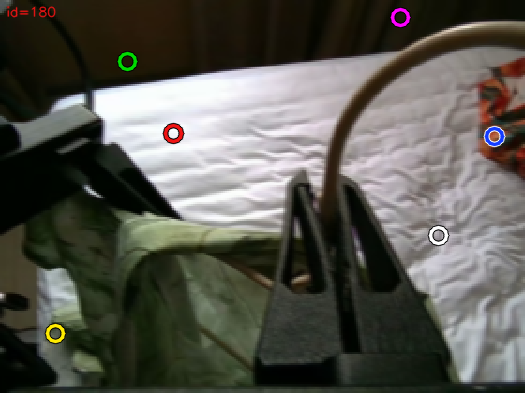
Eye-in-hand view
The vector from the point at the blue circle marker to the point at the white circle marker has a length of 11.8 in.
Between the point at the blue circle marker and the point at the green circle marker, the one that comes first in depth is the point at the blue circle marker.
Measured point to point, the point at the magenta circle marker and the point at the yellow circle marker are 66.5 in apart.
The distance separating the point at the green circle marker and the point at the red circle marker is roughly 47.9 in.
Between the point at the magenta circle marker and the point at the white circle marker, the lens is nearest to the point at the white circle marker.
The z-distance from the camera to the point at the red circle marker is 29.4 in.
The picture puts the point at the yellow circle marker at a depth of 21.3 in.
